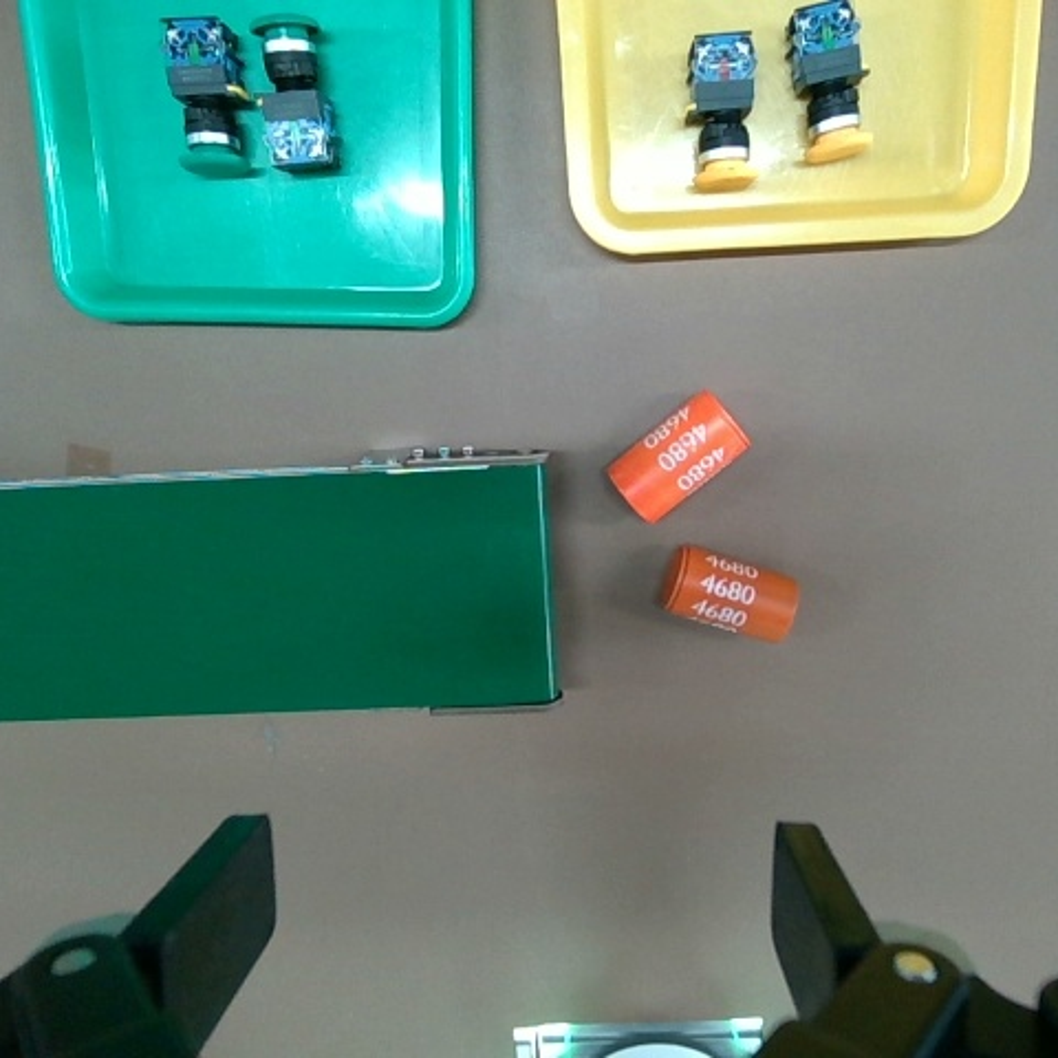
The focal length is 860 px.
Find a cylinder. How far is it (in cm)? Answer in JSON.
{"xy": [726, 594], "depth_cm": 54.3}
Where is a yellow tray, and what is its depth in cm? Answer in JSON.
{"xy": [946, 93], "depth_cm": 50.0}
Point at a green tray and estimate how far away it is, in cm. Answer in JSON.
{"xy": [364, 243], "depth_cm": 52.6}
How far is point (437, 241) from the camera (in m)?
0.525
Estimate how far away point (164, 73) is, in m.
0.504
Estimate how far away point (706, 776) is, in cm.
61.3
